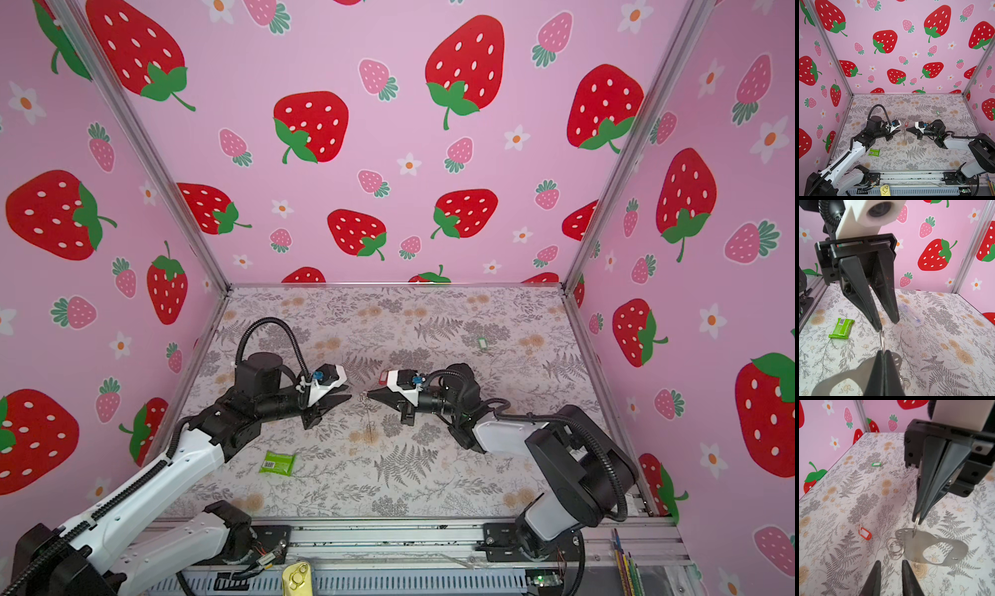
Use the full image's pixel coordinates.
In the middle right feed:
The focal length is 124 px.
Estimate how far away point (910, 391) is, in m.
0.261
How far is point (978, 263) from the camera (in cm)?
64.3
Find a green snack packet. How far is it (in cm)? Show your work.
Position in the image: (841, 328)
Edges: (837, 338), (845, 318)
Size in the image = √((845 − 837)² + (338 − 318)²) = 22 px
True size ≈ 6.4 cm
Depth = focal length × true size ÷ size in the image = 124 × 6.4 ÷ 22 = 36.1 cm
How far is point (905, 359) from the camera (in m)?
0.323
